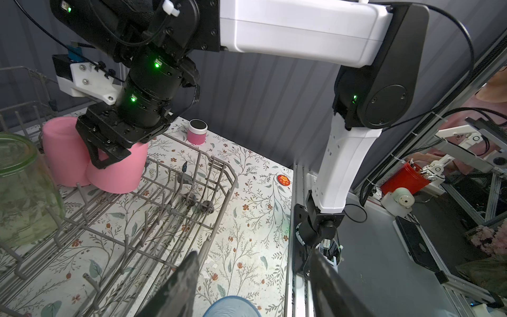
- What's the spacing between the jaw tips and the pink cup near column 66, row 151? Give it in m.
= 0.367
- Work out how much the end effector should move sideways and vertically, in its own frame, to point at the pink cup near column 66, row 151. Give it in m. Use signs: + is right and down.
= -0.303, 0.031
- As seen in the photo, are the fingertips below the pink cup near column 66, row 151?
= yes
